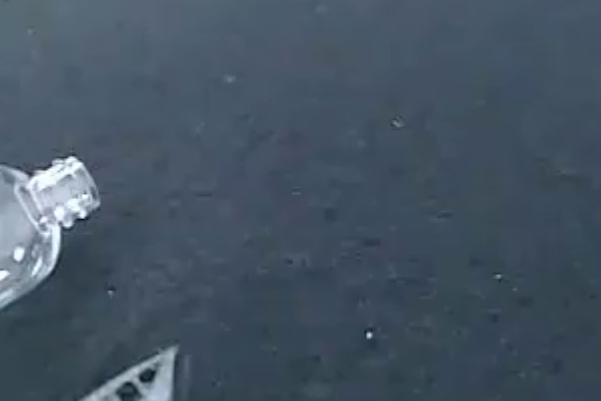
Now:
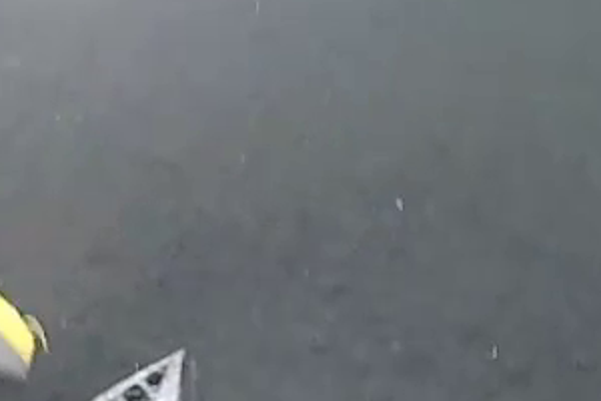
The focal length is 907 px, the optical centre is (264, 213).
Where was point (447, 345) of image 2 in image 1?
[447, 269]
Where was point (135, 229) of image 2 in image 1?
[113, 149]
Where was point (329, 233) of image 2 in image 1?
[322, 153]
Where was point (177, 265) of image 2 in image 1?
[158, 186]
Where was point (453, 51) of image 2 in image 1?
out of view
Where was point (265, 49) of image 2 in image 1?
out of view
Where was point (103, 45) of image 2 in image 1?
out of view
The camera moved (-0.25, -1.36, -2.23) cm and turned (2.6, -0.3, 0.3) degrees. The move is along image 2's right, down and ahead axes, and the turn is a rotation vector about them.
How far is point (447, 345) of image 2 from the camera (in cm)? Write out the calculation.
In image 1: (447, 269)
Lens distortion: small
With the camera's turn undone = (447, 269) rotated by (-2.6, 0.3, -0.3) degrees = (453, 310)
Parallax in y = 310 - 345 = -35 px
Pixels from centre = 310 - 213 = 97 px
Depth = (focal length × move down - pixels from centre × move ahead) / parallax = (907 × (-1.36) - 97 × (-2.23)) / (-35) = (-1233.52 - (-216.31)) / (-35) = -1017.21 / (-35) = 29.1 cm
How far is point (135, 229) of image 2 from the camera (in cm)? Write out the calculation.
In image 1: (113, 149)
Lens distortion: small
With the camera's turn undone = (113, 149) rotated by (-2.6, 0.3, -0.3) degrees = (118, 191)
Parallax in y = 191 - 229 = -38 px
Pixels from centre = 191 - 213 = -22 px
Depth = (focal length × move down - pixels from centre × move ahead) / parallax = (907 × (-1.36) - (-22) × (-2.23)) / (-38) = (-1233.52 - 49.06) / (-38) = -1282.58 / (-38) = 33.8 cm
